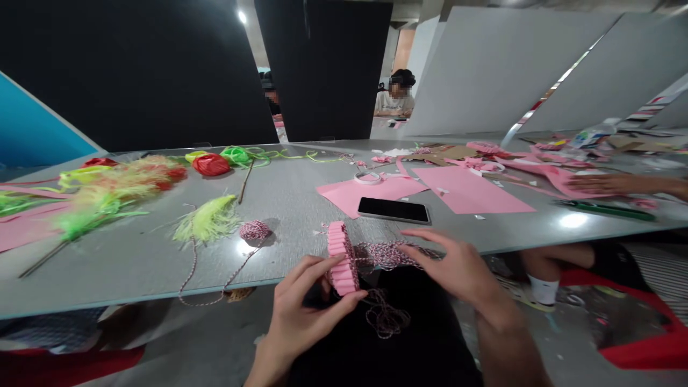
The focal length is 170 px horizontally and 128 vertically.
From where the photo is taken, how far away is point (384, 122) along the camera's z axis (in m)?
1.529

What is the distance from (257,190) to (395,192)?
428 millimetres

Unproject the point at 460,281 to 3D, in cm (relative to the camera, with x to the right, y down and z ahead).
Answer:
(14.8, 13.9, 20.1)

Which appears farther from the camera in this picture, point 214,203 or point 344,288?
point 214,203

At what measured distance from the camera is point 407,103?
6.358 ft

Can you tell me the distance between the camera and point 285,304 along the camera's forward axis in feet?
0.589

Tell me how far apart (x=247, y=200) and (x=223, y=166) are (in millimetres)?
258

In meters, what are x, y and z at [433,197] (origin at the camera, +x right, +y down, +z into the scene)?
(0.282, 0.017, 0.493)

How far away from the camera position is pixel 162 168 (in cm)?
59.1

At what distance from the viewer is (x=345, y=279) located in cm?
20.3

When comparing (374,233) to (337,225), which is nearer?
(337,225)

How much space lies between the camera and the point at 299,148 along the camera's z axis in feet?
2.867

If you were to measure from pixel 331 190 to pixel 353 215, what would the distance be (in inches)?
5.59

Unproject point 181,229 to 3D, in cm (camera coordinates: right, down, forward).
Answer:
(-35.4, 11.3, 38.8)

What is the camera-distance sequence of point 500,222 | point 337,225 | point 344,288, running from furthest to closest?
point 500,222, point 337,225, point 344,288

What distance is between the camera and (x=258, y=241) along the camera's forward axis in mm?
349

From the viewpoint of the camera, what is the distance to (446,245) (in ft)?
0.751

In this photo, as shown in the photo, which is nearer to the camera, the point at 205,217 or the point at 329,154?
the point at 205,217

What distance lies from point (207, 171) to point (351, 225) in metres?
0.566

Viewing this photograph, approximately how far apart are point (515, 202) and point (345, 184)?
0.495m

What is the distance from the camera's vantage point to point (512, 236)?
368 millimetres

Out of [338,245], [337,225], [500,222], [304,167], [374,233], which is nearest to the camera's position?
[338,245]

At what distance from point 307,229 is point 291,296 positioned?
20.5cm
